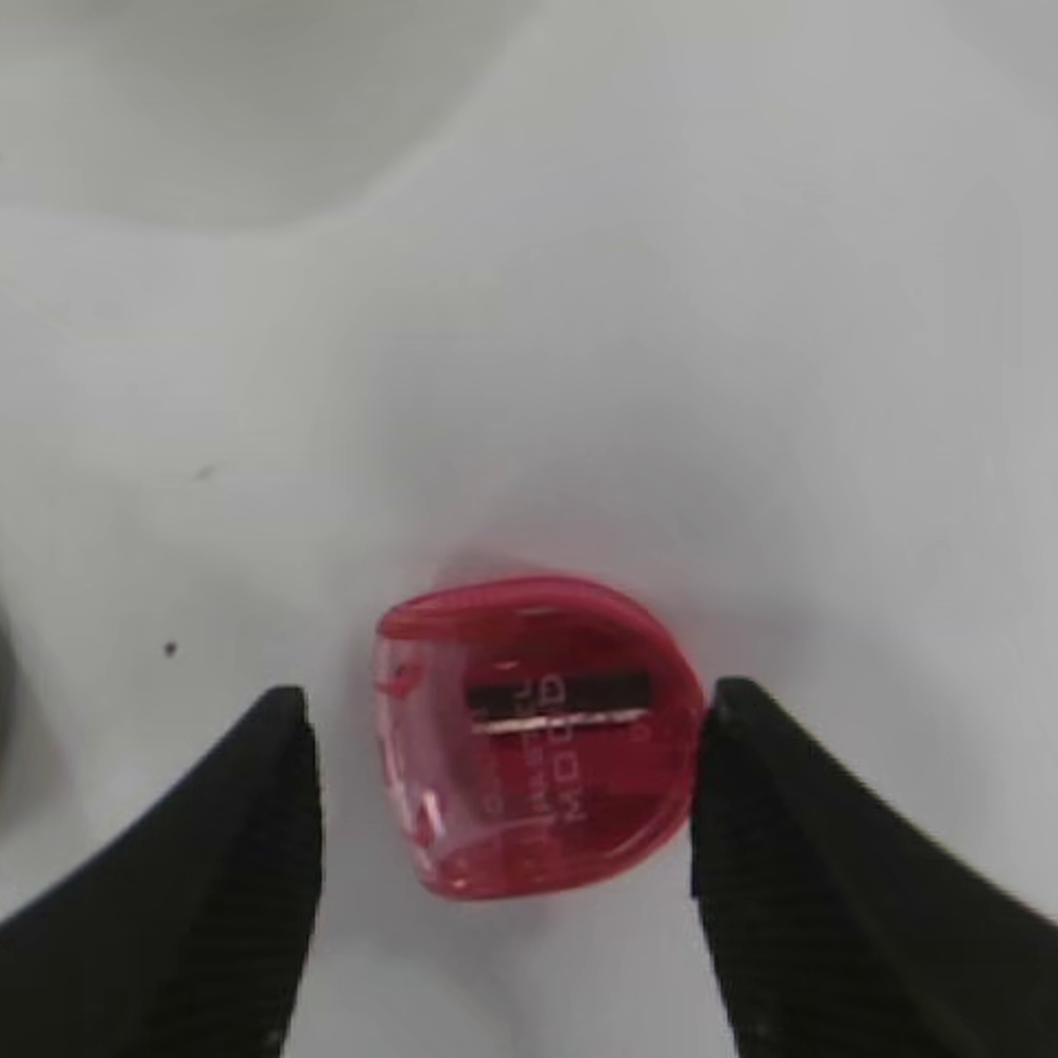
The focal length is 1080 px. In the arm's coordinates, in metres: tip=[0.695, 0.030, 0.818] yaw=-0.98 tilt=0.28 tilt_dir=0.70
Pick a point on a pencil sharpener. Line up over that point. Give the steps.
Pencil sharpener: pixel (541, 730)
Spot straight below the gripper: (501, 696)
Offset right in the picture ~ 0.004 m
Offset up in the picture ~ -0.004 m
Picture right, in the arm's axes = (cos(yaw), sin(yaw)) = (cos(-0.98), sin(-0.98)) = (0.557, -0.830)
Picture up, in the arm's axes = (-sin(yaw), cos(yaw)) = (0.830, 0.557)
Move = offset right * picture right + offset up * picture up = 0.004 * (0.557, -0.830) + (-0.004) * (0.830, 0.557) = (-0.001, -0.006) m
Target = tip + move = (0.695, 0.030) + (-0.001, -0.006) = (0.694, 0.024) m
Distance to move = sqrt((-0.001)**2 + (-0.006)**2) = 0.006 m
Lined up before moving (within 0.02 m)? 0.006 < 0.02, so yes
